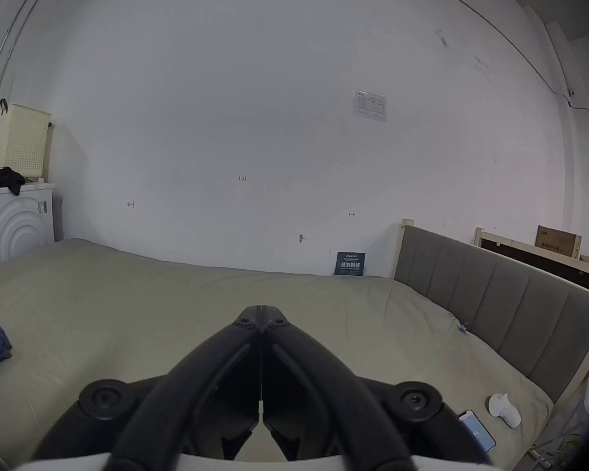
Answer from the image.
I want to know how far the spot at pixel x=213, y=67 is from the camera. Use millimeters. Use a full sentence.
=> The distance between the lens and the spot at pixel x=213, y=67 is 916 millimeters.
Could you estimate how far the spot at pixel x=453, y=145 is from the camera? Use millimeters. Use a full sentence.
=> The camera is separated from the spot at pixel x=453, y=145 by 1224 millimeters.
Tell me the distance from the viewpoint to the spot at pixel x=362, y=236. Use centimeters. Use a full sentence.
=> The spot at pixel x=362, y=236 sits 124.2 centimeters from the camera.
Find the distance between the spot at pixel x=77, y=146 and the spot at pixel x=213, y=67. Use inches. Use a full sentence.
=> The distance of the spot at pixel x=77, y=146 from the spot at pixel x=213, y=67 is about 39.7 inches.
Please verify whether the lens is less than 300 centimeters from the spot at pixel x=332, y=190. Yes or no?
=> Yes.
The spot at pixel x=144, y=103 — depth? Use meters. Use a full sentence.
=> In this image, the depth of the spot at pixel x=144, y=103 is roughly 0.895 meters.
